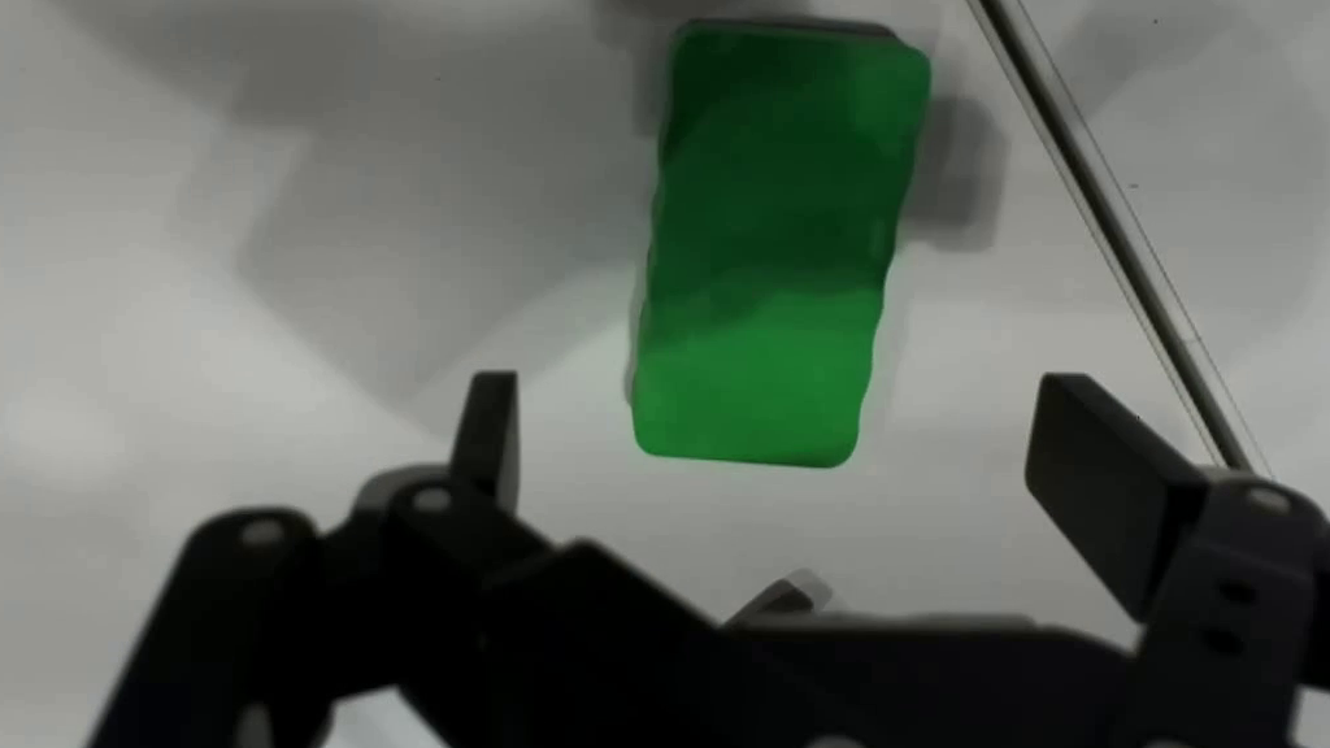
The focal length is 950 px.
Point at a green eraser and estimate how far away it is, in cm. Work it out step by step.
Pixel: (796, 108)
Edge pixels: (752, 461), (806, 26)
Span in the image = sqrt((806 - 752)^2 + (461 - 26)^2) = 438 px
Real span ≈ 9.9 cm
Distance = focal length * real span / span in the image = 950 * 9.9 / 438 = 21.5 cm
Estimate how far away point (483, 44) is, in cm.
21.7
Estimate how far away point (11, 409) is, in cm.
25.2
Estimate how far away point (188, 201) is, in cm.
23.0
